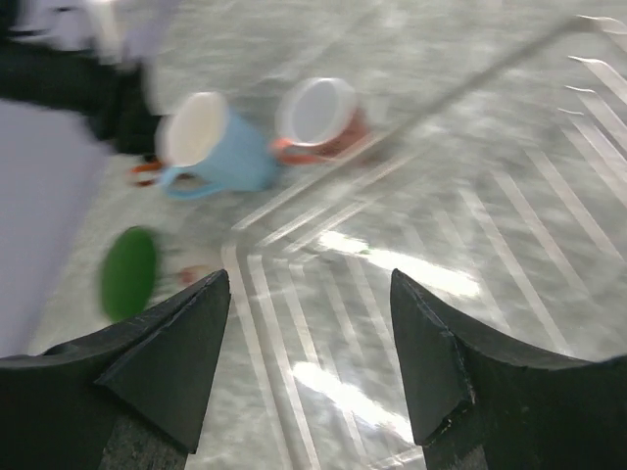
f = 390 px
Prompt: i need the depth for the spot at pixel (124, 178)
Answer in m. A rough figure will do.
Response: about 0.62 metres

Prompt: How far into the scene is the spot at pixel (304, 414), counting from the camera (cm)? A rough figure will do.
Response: about 38 centimetres

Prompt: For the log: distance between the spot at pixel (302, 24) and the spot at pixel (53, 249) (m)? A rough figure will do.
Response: about 0.54 metres

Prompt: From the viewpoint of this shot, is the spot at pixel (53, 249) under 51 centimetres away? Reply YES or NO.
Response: NO

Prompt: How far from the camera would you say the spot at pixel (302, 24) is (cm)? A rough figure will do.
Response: about 51 centimetres

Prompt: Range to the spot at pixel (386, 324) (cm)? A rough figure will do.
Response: about 36 centimetres

